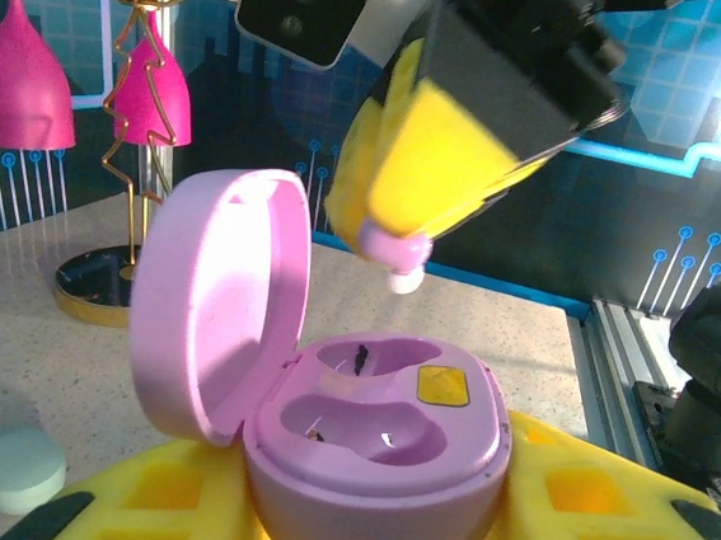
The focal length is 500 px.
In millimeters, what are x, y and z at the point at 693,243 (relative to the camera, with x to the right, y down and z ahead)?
(446, -36, 646)

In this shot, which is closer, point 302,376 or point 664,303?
point 302,376

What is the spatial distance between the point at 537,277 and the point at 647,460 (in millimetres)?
344

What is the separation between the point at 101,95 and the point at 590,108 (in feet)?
2.429

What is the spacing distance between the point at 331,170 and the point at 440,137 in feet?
2.126

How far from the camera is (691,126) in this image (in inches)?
23.68

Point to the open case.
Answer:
(371,461)

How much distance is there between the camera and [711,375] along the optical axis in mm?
365

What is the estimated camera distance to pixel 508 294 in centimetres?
71.8

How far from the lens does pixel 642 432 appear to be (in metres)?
0.451

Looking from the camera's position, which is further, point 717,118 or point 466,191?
point 717,118

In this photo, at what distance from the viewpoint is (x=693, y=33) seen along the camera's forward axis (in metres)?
0.569

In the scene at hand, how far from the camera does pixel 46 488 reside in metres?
0.288

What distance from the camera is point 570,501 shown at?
6.8 centimetres

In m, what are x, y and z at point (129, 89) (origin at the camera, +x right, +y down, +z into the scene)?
(-0.245, -0.192, 0.524)

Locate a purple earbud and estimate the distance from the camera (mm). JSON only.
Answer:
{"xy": [394, 245], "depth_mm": 139}

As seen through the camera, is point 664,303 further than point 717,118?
Yes

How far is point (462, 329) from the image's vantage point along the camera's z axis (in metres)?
0.572
